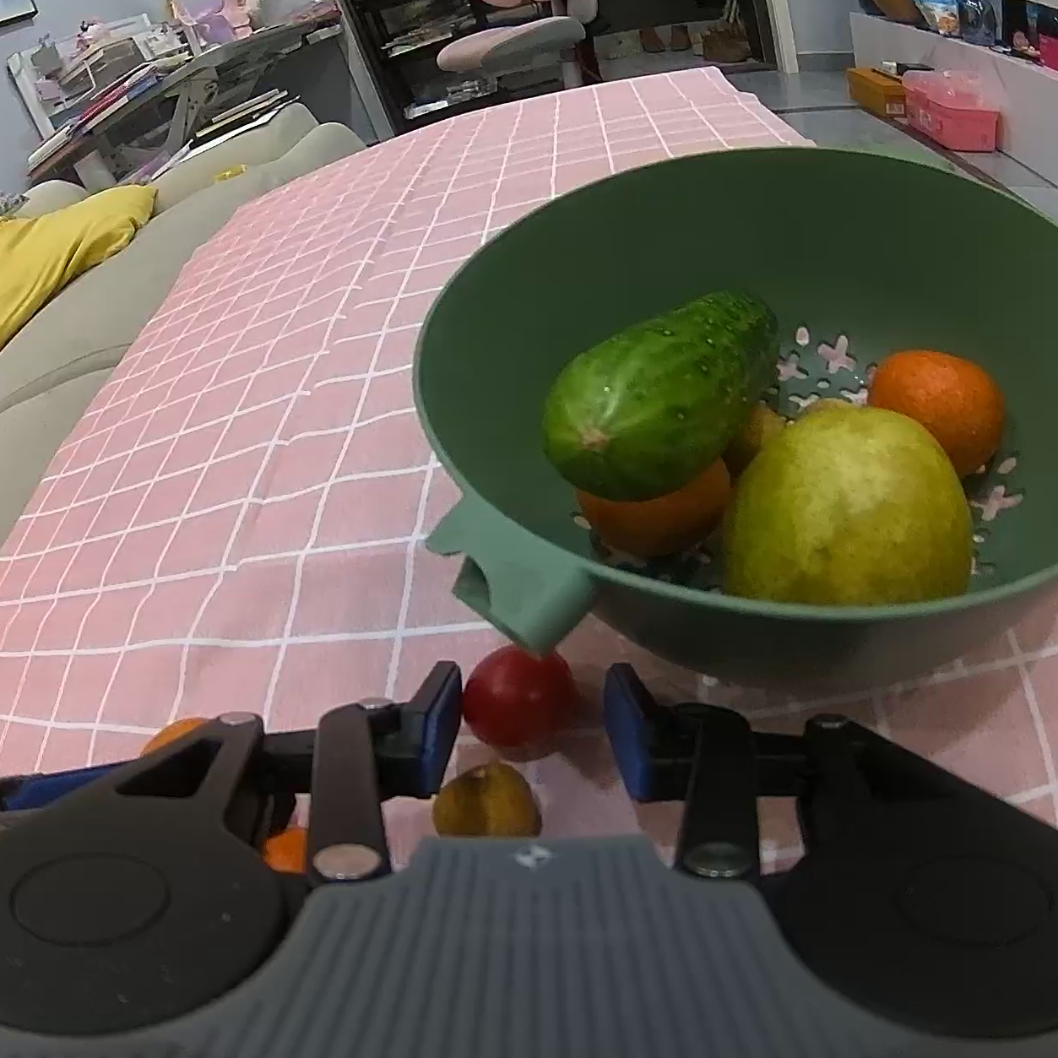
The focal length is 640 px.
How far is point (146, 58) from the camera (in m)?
1.316
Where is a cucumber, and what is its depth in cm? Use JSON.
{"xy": [639, 411], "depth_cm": 10.3}
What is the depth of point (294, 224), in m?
0.575
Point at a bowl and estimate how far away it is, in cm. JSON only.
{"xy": [874, 255], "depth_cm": 19.0}
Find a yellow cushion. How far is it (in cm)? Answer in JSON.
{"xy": [25, 259], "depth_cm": 84.4}
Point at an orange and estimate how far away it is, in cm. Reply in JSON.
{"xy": [945, 393], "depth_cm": 15.0}
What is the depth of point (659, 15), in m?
2.788
